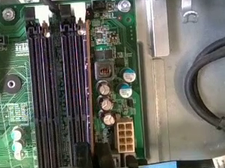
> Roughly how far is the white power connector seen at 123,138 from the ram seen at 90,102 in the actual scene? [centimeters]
The distance is about 3.0 cm.
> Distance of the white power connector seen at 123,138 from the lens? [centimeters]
Roughly 17.8 cm from the viewpoint.
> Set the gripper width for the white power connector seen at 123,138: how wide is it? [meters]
It's about 0.012 m across.
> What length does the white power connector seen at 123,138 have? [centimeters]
close to 2.1 cm
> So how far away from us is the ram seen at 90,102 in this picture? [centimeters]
Around 17.5 cm.
